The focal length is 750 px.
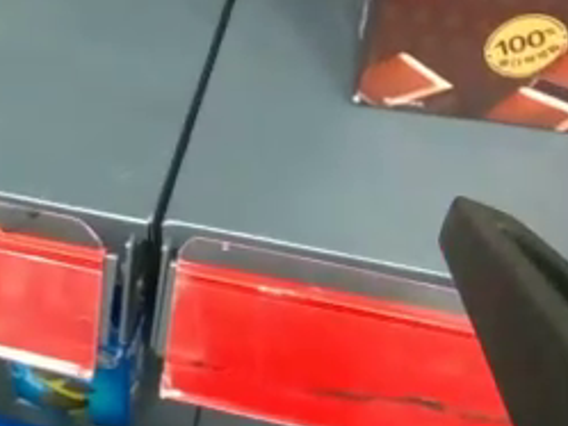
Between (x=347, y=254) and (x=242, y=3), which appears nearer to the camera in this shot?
(x=347, y=254)

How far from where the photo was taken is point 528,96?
9.17 inches

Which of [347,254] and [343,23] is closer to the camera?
[347,254]

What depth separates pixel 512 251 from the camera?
0.386 feet

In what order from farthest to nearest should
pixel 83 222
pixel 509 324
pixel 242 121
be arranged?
pixel 242 121, pixel 83 222, pixel 509 324

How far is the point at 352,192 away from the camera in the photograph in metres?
0.215

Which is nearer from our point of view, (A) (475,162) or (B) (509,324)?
(B) (509,324)

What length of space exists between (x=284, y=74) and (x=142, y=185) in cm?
6.6

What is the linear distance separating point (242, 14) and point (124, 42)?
4.3 centimetres

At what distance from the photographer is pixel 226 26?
0.865ft

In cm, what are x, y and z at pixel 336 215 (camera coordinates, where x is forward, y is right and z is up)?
(20.8, 1.3, -0.1)

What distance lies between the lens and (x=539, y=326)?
4.18 inches

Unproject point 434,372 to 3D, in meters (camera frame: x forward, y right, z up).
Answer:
(0.197, 0.036, -0.040)

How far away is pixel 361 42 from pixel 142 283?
0.315 feet

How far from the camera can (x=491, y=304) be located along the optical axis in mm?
119

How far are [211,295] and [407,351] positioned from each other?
1.96 inches

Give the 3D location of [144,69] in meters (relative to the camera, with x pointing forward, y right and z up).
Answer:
(0.242, -0.045, 0.047)

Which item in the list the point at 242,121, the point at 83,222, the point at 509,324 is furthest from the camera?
the point at 242,121

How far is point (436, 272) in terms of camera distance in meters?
0.199

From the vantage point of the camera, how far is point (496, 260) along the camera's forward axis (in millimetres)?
118

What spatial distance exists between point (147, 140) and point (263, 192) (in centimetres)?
3.9

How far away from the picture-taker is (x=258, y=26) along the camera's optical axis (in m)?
0.263

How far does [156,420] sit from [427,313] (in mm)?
447
